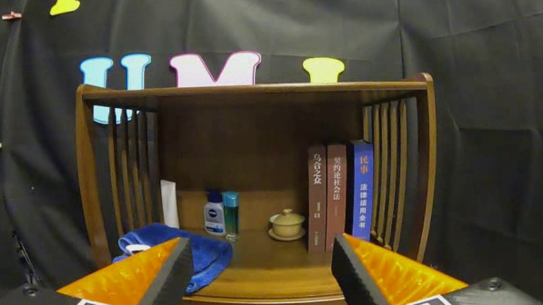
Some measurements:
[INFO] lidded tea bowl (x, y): x=286, y=224
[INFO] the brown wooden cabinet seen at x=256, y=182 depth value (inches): 30
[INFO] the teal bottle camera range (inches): 27
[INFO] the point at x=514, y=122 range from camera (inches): 26
